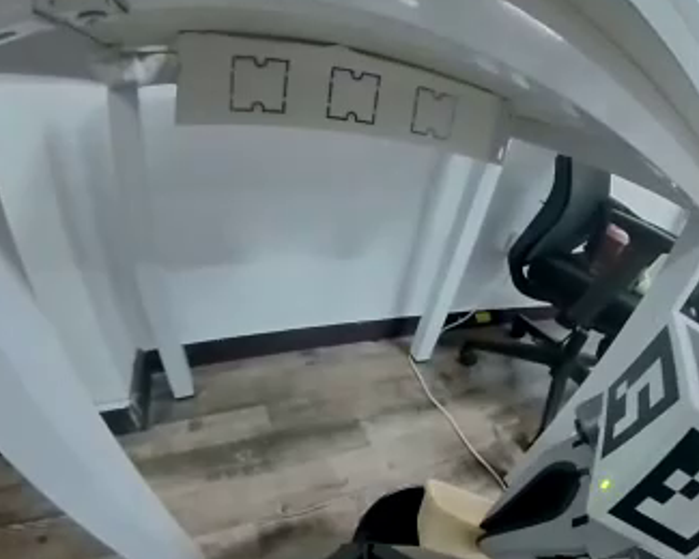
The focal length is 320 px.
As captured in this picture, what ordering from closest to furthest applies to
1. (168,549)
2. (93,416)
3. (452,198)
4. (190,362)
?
(93,416) → (168,549) → (190,362) → (452,198)

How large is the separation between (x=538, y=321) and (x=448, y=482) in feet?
3.291

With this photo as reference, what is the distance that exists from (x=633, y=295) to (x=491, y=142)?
0.589 meters

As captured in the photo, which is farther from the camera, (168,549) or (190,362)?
(190,362)

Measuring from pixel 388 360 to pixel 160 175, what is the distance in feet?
2.647

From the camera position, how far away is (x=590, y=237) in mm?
936

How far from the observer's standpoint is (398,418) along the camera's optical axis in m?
0.813

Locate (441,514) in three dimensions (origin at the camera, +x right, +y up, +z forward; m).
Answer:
(0.075, -0.183, 0.205)

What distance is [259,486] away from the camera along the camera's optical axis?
57.9 cm

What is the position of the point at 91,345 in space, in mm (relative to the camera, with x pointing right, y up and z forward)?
(-513, -97, 548)

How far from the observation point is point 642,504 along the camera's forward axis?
77 mm

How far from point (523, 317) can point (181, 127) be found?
4.288 feet

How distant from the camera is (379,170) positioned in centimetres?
84.1

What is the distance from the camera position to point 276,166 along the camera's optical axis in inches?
29.45

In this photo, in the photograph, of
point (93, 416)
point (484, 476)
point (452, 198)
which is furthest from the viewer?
point (452, 198)

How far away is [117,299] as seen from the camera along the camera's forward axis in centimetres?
67.9

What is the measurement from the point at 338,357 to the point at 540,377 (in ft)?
2.561

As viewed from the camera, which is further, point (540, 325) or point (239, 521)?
point (540, 325)

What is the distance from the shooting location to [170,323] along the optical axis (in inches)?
26.96

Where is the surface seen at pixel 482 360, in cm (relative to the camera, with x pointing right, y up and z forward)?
(49.3, -27.9, 111.4)

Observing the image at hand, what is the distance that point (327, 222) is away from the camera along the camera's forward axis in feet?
2.811

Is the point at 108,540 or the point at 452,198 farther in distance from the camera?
the point at 452,198

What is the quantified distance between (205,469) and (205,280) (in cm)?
45.5
